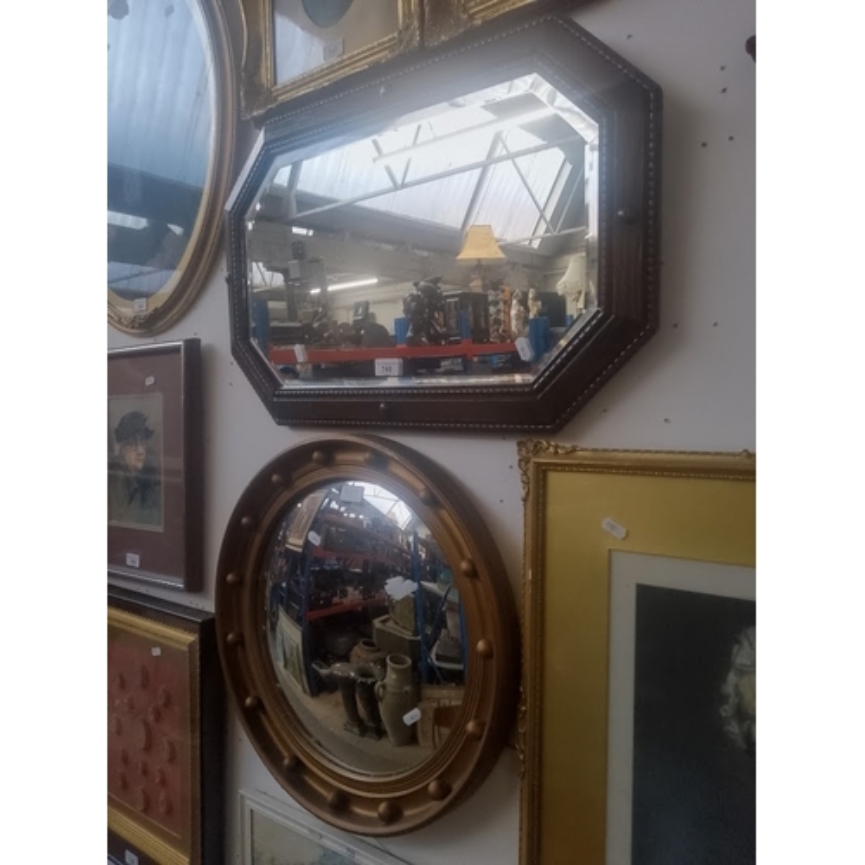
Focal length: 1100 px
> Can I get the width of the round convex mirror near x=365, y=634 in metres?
The true width of the round convex mirror near x=365, y=634 is 0.4 m.
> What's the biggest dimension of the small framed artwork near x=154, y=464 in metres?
Along its longest axis, the small framed artwork near x=154, y=464 measures 0.3 m.
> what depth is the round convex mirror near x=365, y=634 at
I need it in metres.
The range from the camera to the round convex mirror near x=365, y=634 is 1.2 m.
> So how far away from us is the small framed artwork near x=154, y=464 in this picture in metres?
The range from the camera to the small framed artwork near x=154, y=464 is 1.5 m.
